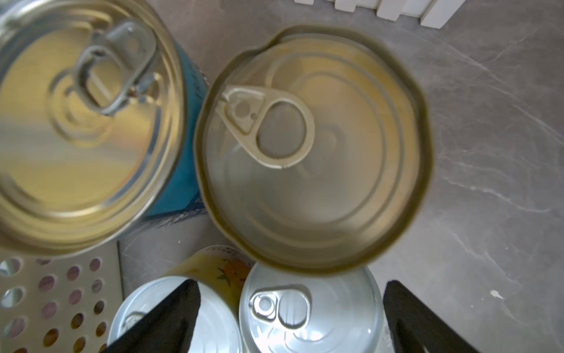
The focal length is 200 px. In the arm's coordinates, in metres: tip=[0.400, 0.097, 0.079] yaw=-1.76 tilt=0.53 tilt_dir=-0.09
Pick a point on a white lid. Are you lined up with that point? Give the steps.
White lid: pixel (311, 309)
Where the gripper would land: (289, 279)
Error right in the image ~ 0.012 m
Error up in the image ~ -0.015 m
Image right, in the arm's axes = (cos(yaw), sin(yaw)) = (cos(-1.76), sin(-1.76)) = (-0.188, -0.982)
Image up, in the arm's axes = (-sin(yaw), cos(yaw)) = (0.982, -0.188)
Move = error right * image right + error up * image up = 0.012 * (-0.188, -0.982) + (-0.015) * (0.982, -0.188) = (-0.017, -0.009) m
New position = tip + move = (0.400, 0.097) + (-0.017, -0.009) = (0.383, 0.088) m
Distance to move = sqrt((-0.017)**2 + (-0.009)**2) = 0.019 m
Lined up (within 0.02 m)? 0.019 < 0.02, so yes
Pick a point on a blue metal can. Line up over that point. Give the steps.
Blue metal can: pixel (82, 122)
Where the gripper would land: (289, 279)
Error right in the image ~ -0.065 m
Error up in the image ~ 0.065 m
Image right, in the arm's axes = (cos(yaw), sin(yaw)) = (cos(-1.76), sin(-1.76)) = (-0.188, -0.982)
Image up, in the arm's axes = (-sin(yaw), cos(yaw)) = (0.982, -0.188)
Move = error right * image right + error up * image up = -0.065 * (-0.188, -0.982) + 0.065 * (0.982, -0.188) = (0.076, 0.052) m
New position = tip + move = (0.400, 0.097) + (0.076, 0.052) = (0.476, 0.149) m
Distance to move = sqrt(0.076**2 + 0.052**2) = 0.092 m
Lined up already (within 0.02 m)? 0.092 >= 0.02, so no
